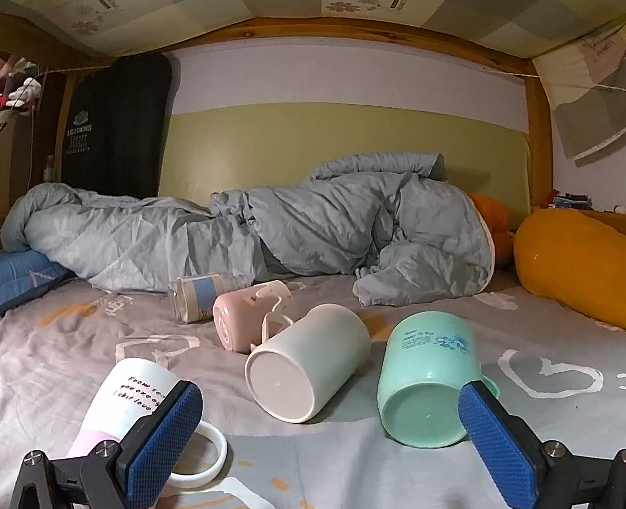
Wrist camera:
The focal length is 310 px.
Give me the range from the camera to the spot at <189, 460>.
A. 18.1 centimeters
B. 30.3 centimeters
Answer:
A
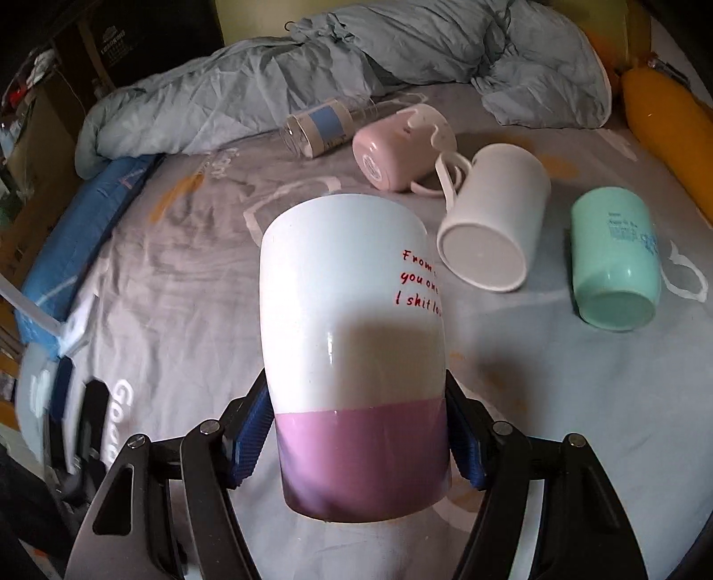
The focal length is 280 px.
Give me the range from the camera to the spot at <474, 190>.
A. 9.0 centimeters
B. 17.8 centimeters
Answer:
B
